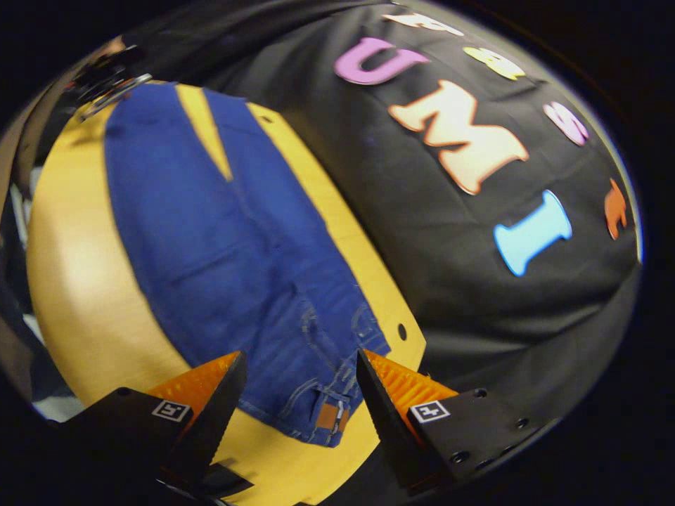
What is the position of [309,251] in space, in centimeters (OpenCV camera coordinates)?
(-4.9, -0.2, 38.7)

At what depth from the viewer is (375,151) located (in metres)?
0.587

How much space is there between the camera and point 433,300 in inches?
25.83

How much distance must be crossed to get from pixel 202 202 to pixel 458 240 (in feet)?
2.009

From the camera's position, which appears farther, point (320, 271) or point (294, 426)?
point (320, 271)

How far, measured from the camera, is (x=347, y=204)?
67.8cm

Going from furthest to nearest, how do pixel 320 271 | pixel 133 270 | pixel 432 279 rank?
1. pixel 432 279
2. pixel 320 271
3. pixel 133 270

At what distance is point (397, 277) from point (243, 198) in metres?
0.522

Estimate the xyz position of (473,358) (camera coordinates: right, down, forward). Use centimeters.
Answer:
(52.1, 42.6, 63.8)

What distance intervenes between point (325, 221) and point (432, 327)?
54.6cm

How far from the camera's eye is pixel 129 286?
137mm

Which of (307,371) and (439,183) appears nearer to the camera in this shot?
(307,371)

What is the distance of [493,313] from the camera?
1.912 ft

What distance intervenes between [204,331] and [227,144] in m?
0.399

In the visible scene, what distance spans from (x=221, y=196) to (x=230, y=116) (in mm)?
363

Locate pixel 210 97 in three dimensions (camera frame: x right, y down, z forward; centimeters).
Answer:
(-34.2, -52.5, 42.4)

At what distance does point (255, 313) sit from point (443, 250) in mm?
546

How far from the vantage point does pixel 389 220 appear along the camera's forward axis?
2.069ft

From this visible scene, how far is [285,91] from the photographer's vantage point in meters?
0.639

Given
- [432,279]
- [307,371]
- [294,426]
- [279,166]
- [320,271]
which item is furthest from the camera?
[432,279]

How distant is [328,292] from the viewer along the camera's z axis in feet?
1.205

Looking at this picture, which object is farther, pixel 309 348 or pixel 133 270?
pixel 309 348

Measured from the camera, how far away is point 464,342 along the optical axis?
2.148 ft
